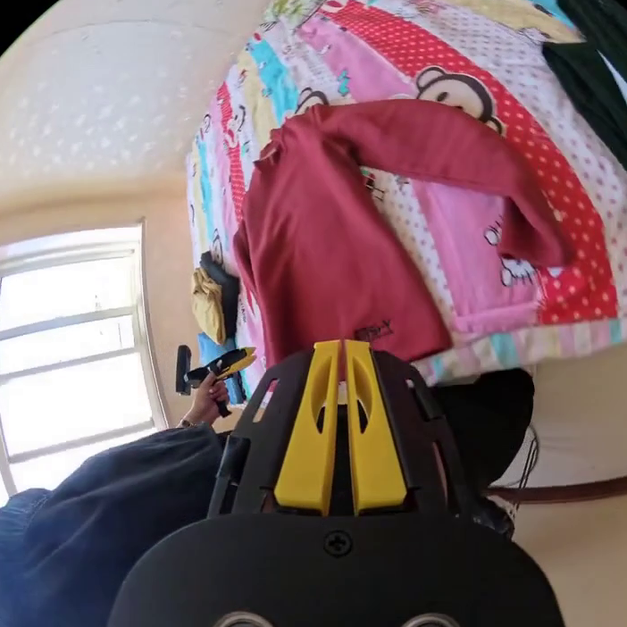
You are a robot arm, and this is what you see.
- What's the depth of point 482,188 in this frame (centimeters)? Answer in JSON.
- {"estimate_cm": 24.2}
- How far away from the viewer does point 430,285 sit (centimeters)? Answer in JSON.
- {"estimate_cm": 32.2}
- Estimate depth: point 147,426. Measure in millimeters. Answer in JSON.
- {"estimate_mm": 1372}
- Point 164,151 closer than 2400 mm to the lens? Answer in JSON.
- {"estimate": true}
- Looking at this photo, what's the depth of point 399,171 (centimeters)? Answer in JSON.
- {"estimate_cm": 35.7}
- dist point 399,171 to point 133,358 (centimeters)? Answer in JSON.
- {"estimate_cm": 183.9}
